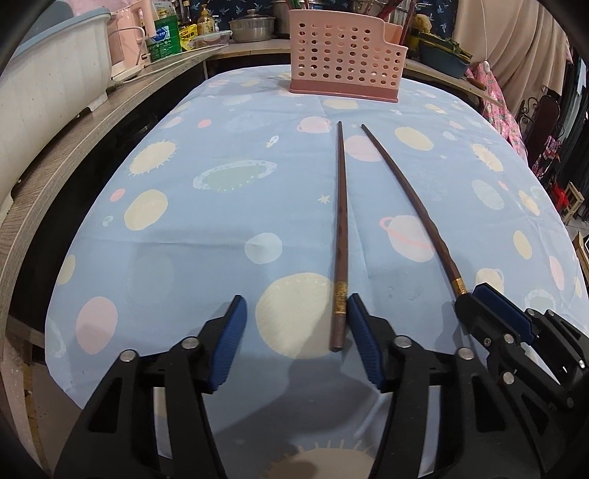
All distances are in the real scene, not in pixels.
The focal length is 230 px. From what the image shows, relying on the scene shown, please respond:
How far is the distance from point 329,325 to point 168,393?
0.09 meters

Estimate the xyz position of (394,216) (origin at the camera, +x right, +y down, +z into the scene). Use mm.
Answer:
(75, -17, 160)

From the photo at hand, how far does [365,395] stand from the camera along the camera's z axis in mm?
94

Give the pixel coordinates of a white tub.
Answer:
(48, 77)

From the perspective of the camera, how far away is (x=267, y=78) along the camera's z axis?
36.0 centimetres

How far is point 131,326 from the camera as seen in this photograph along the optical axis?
11.1cm

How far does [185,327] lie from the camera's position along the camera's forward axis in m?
0.11

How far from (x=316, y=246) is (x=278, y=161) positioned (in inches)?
3.72

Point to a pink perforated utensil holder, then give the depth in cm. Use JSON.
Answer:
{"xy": [342, 55], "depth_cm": 24.7}

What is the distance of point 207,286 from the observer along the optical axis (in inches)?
5.11

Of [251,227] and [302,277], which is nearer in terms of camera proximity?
[302,277]

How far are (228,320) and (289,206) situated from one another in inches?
3.85

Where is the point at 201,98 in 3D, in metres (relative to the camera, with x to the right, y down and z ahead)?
(-0.162, -0.241, 0.311)

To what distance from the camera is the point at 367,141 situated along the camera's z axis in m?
0.22

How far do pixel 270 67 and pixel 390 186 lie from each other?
18.06 inches

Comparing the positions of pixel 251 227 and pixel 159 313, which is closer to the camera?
pixel 159 313

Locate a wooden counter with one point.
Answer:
(110,110)

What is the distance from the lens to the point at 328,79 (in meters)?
0.28

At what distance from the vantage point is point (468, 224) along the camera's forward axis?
157mm
